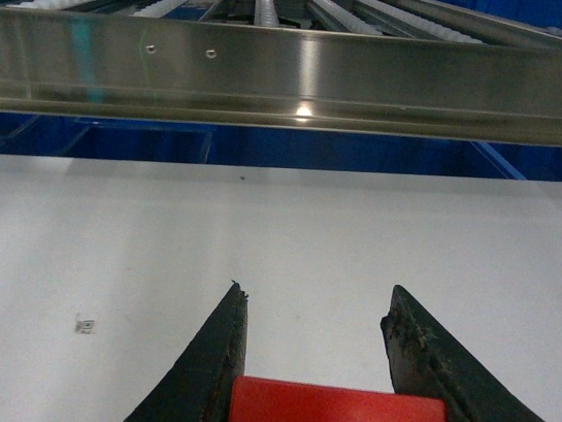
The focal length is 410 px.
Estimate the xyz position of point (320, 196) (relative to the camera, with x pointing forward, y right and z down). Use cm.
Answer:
(48.7, 4.6, -1.7)

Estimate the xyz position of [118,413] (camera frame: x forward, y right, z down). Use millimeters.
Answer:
(287, -113, 140)

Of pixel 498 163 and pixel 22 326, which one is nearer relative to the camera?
pixel 22 326

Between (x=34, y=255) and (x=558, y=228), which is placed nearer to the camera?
(x=34, y=255)

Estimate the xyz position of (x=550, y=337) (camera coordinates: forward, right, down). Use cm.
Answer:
(36.6, 23.7, 11.2)

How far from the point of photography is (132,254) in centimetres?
39.6

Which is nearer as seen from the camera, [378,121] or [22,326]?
[22,326]

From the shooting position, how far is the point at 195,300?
363 millimetres

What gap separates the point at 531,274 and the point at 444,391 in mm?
424

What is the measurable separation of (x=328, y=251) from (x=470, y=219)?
0.613 ft

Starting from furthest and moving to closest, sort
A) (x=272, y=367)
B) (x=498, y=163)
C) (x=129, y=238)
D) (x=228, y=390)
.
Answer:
1. (x=498, y=163)
2. (x=129, y=238)
3. (x=272, y=367)
4. (x=228, y=390)

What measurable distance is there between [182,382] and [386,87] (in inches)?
15.86

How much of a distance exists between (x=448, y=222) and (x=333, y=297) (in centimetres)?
18.5

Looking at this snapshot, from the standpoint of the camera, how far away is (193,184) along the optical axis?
0.48m

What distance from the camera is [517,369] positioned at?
0.34 metres

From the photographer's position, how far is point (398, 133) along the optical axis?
45.5cm

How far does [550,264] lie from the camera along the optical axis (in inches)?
17.23

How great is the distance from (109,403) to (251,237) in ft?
0.64

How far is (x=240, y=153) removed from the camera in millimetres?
801

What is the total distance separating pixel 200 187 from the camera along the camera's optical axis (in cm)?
48.0

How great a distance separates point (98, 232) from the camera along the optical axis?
41.4cm

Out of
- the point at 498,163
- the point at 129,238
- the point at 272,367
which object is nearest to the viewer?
the point at 272,367

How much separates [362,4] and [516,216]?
0.81 meters
